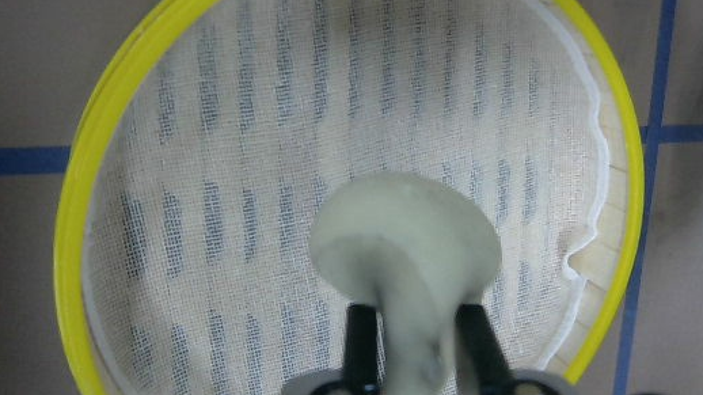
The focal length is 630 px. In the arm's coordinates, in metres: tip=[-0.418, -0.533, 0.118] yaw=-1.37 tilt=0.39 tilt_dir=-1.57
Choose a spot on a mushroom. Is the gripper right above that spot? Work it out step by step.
Mushroom: pixel (407, 259)
Spot straight below the gripper: (417, 344)
Error right in the picture ≈ -0.001 m
Error up in the picture ≈ 0.022 m
Picture right, in the arm's axes = (cos(yaw), sin(yaw)) = (cos(-1.37), sin(-1.37)) = (0.199, -0.980)
Picture up, in the arm's axes = (-sin(yaw), cos(yaw)) = (0.980, 0.199)
Move = error right × picture right + error up × picture up = -0.001 × (0.199, -0.980) + 0.022 × (0.980, 0.199) = (0.021, 0.005) m
New position = tip + move = (-0.418, -0.533) + (0.021, 0.005) = (-0.397, -0.528) m
Distance to move = √(0.021² + 0.005²) = 0.022 m
Lined up (within 0.02 m)? 0.022 ≥ 0.02, so no
